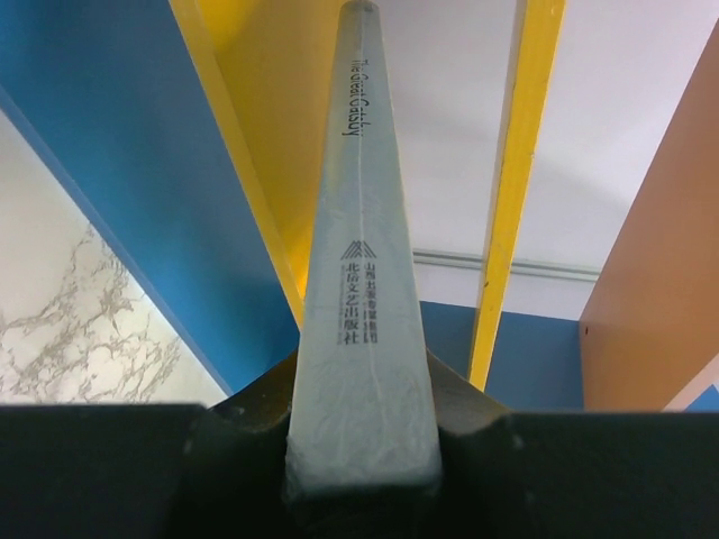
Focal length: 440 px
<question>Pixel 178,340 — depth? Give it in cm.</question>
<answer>40.5 centimeters</answer>
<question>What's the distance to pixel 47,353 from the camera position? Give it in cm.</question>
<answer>27.7 centimeters</answer>
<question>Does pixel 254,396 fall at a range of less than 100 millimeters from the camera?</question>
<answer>Yep</answer>
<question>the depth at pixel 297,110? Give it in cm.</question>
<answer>24.5 centimeters</answer>
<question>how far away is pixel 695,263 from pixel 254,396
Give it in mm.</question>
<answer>312 millimeters</answer>
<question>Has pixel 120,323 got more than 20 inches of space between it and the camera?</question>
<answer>Nope</answer>
